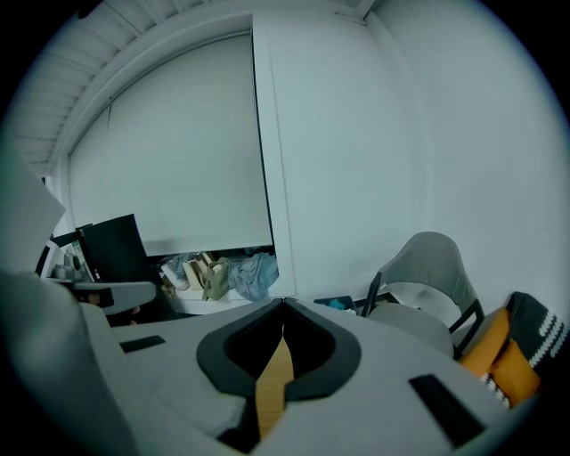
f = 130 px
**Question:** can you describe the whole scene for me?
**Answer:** it's a fisheye view of a pale room, with a black gripper over a light grey surface in front. a big white blind hangs on the left above a ledge cluttered with bags and other items, next to a dark panel. on the right there's a grey chair and some orange and black fabric items by a plain white wall.

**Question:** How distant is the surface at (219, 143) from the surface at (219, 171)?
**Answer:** 20.2 cm

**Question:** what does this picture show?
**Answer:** a wide-angle view from a gripper in a white room with a large blind, a cluttered ledge and a grey chair.

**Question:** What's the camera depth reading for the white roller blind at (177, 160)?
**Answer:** 80.6 cm

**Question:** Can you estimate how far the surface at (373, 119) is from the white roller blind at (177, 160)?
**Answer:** 140.5 cm

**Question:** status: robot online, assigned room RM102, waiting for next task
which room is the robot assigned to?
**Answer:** room RM102

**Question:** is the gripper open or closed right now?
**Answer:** it looks closed, with the tips meeting at the far end.

